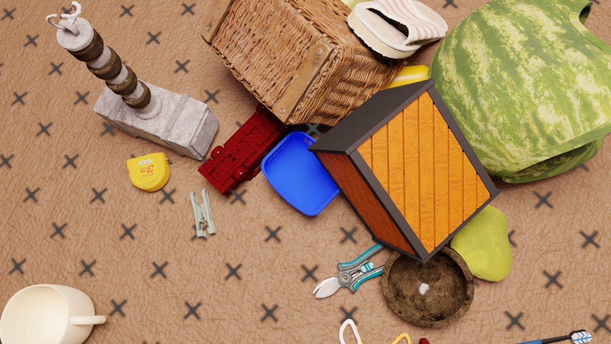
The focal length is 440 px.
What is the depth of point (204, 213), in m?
0.68
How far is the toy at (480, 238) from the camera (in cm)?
63.3
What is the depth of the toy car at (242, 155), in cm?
69.3
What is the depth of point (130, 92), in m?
0.55
